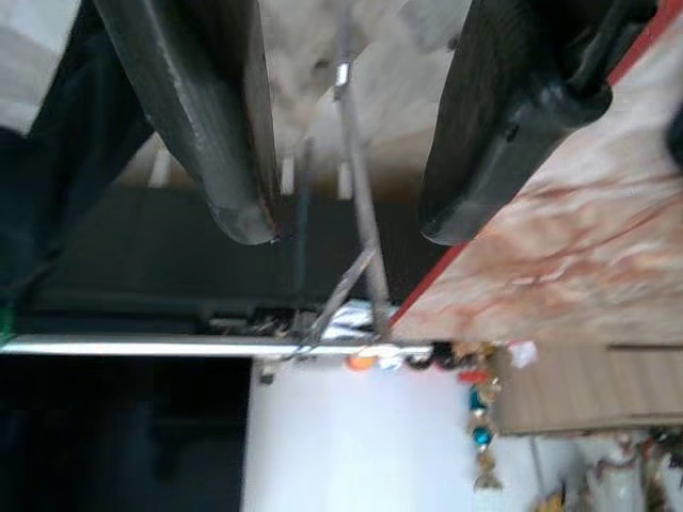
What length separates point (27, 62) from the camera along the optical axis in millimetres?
1029

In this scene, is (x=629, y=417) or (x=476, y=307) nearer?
(x=476, y=307)

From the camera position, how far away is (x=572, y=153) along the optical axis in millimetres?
297

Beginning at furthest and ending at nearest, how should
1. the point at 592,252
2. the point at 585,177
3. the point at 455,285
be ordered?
the point at 455,285 → the point at 592,252 → the point at 585,177

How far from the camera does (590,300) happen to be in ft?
1.681

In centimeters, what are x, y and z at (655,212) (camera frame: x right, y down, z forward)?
(24.3, -3.7, 32.5)

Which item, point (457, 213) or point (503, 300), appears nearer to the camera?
point (457, 213)

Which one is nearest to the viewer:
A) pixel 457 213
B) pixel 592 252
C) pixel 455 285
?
pixel 457 213

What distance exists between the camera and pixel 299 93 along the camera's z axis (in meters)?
1.142

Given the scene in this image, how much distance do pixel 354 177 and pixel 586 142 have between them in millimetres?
433

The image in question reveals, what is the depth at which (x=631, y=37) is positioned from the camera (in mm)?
84

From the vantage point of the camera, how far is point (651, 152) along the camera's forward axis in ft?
0.883

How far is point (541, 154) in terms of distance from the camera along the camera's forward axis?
0.081m

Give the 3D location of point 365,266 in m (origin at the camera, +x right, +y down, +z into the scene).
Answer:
(0.033, 0.007, 0.576)

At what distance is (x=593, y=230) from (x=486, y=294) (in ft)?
0.581

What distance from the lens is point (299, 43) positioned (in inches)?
39.49

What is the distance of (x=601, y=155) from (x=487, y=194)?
0.268 m

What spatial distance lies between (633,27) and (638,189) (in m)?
0.256

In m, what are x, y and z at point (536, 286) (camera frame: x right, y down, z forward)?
(0.217, 0.028, 0.470)

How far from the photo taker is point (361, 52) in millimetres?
1033

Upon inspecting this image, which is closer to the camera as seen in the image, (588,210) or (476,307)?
(588,210)

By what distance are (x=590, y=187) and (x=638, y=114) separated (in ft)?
0.193
